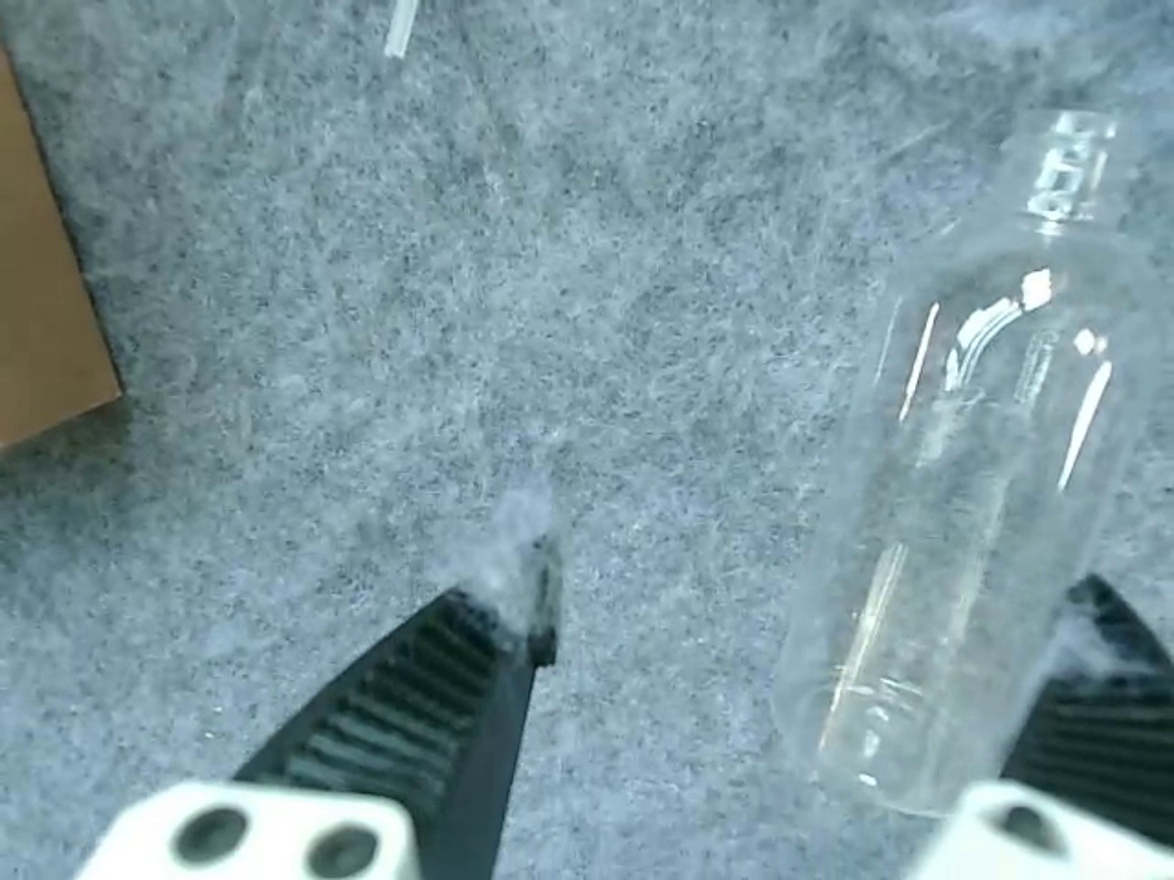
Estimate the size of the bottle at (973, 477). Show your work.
Physical span ≈ 14.2 cm
Endpoints: (867, 796), (1095, 114)
Span in pixels = √((1095 - 867)² + (796 - 114)²) = 719 px
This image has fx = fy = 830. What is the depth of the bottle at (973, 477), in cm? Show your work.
Depth = focal length · physical span / span in pixels = 830 · 14.2 / 719 = 16.4 cm
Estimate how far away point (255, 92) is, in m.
0.152
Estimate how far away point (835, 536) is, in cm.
16.5
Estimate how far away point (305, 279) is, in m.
0.162
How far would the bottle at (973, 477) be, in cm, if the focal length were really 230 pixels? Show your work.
Depth = focal length · physical span / span in pixels = 230 · 14.2 / 719 = 4.5 cm
